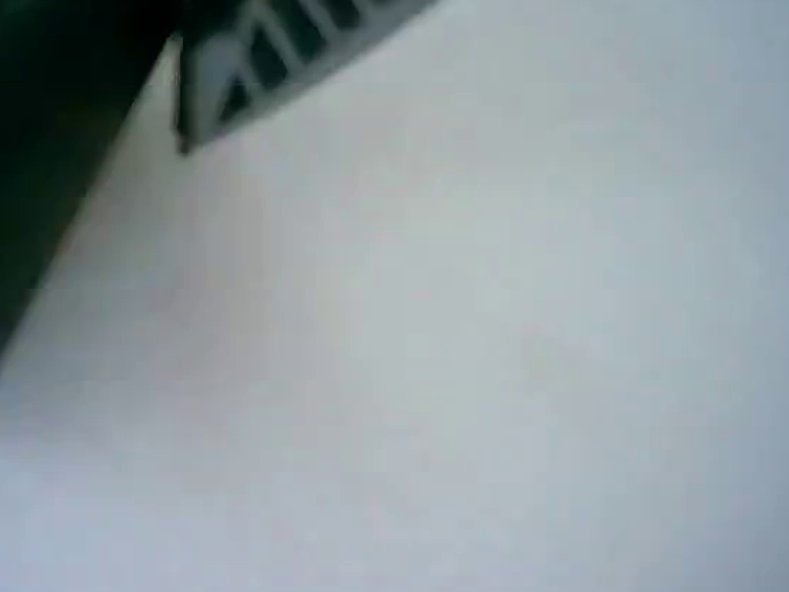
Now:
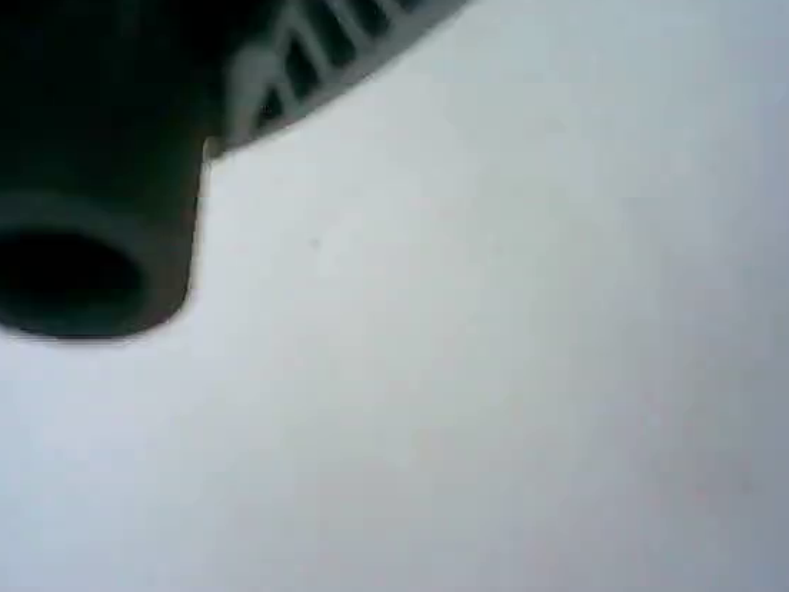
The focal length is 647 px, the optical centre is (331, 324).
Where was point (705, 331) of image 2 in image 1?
out of view
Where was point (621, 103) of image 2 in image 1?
out of view
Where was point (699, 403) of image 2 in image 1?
out of view
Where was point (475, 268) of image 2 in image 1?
out of view
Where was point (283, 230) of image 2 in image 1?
[626, 559]
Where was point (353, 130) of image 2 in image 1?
[729, 449]
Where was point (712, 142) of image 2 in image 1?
out of view
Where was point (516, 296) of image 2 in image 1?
out of view
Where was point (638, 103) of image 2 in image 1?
out of view
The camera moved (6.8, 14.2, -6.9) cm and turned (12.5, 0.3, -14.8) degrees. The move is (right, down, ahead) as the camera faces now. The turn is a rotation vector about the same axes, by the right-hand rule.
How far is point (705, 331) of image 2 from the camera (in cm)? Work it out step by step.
Match in image 1: out of view, so can't triangulate
Depth by eye ≈ 20.2 cm
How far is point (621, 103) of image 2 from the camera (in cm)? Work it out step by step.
Match in image 1: out of view, so can't triangulate
Depth by eye ≈ 19.0 cm
